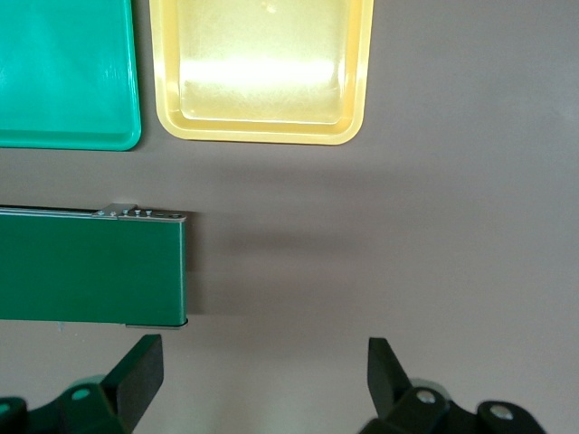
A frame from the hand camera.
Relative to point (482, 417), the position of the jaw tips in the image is higher.
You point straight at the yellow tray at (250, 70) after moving 4 cm left and 22 cm up.
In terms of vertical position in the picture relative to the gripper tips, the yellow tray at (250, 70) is further up.
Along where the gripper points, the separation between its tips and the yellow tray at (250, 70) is 32 cm.
